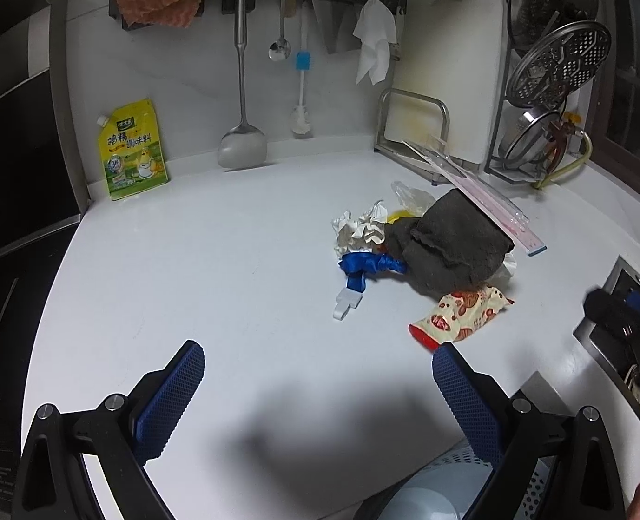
From the viewpoint of this photo, the point at column 259, row 218 is 388 millimetres away.
In camera coordinates, the point at column 456, row 96 has a depth of 415 millimetres.
The distance from the camera to the point at column 325, row 75 is 514 millimetres.
When the point at column 414, row 469 and the point at column 544, row 205 are compared by camera distance, the farther is the point at column 544, row 205.
